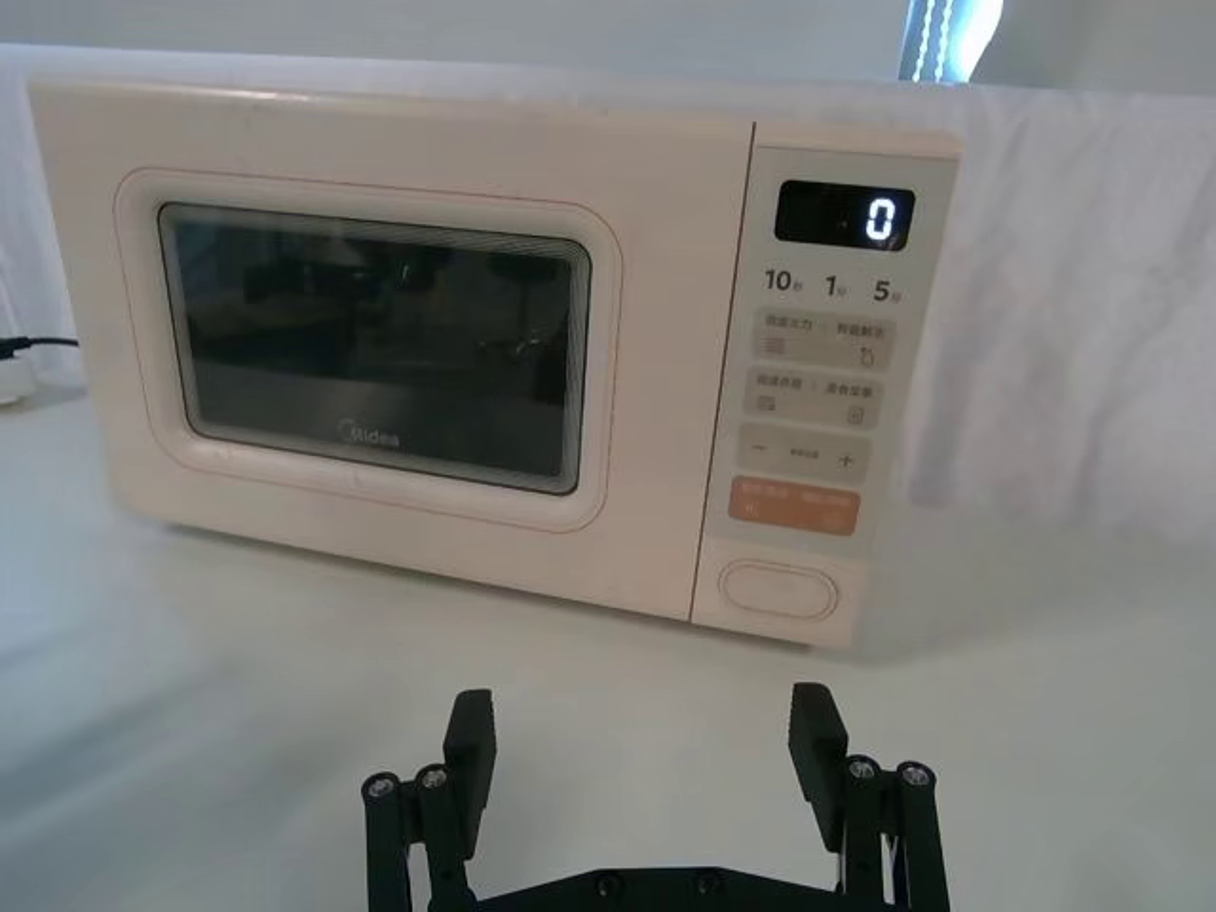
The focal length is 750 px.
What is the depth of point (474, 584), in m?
0.425
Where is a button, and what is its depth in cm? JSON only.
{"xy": [779, 589], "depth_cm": 37.0}
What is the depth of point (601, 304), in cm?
34.0
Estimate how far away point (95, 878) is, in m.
0.253
